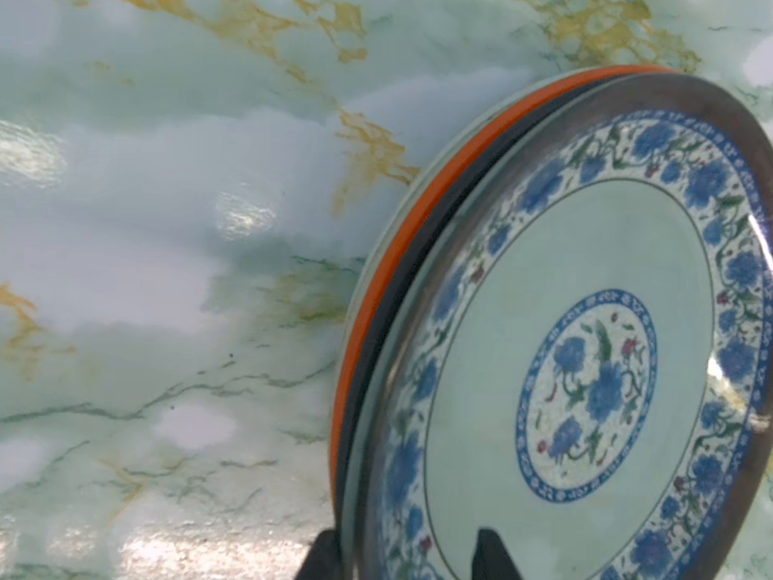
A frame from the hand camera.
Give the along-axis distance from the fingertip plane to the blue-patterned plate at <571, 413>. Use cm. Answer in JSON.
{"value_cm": 5.5}
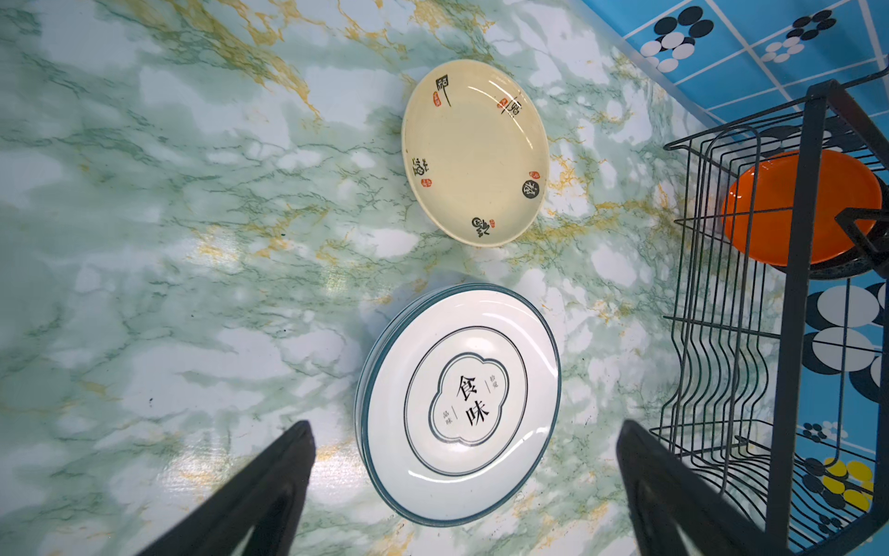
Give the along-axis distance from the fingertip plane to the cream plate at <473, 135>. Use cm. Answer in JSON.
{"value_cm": 24.8}
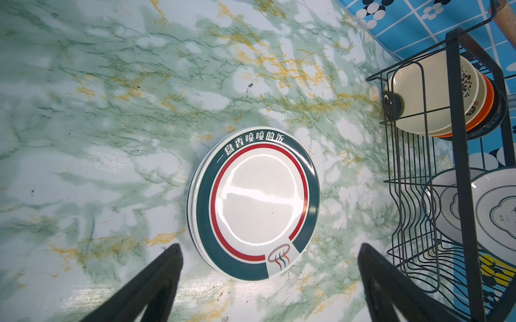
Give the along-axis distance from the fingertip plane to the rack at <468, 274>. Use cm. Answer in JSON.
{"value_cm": 8.9}
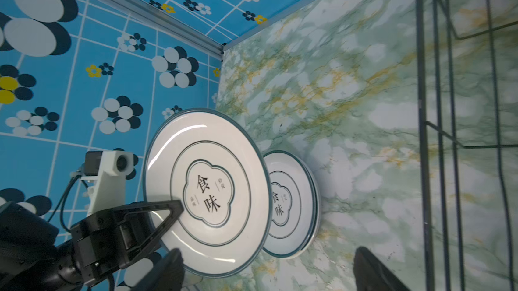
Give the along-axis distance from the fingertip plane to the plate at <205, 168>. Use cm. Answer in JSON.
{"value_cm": 13.9}
